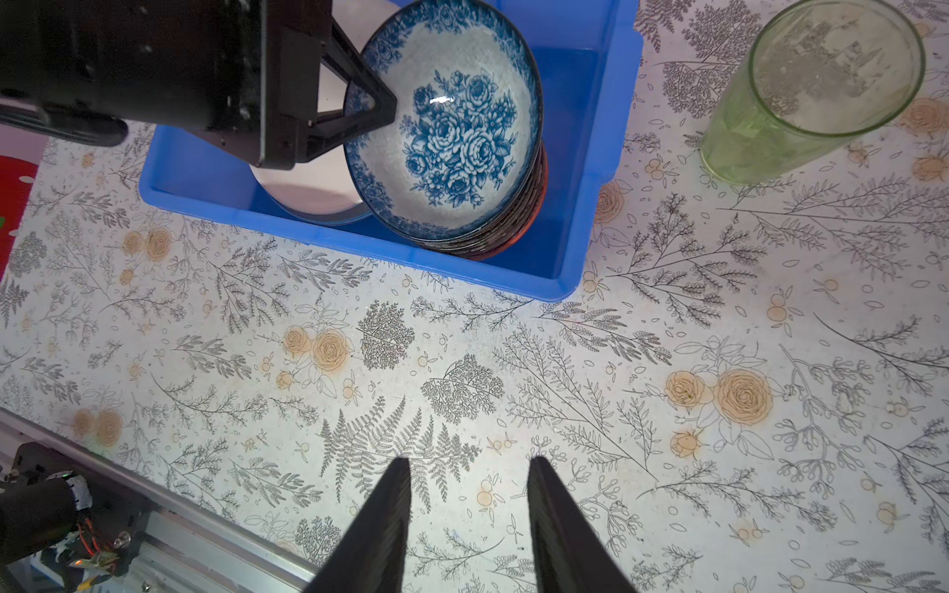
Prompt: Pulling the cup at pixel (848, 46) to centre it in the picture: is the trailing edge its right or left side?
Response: right

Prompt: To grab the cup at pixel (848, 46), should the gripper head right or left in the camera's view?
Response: right

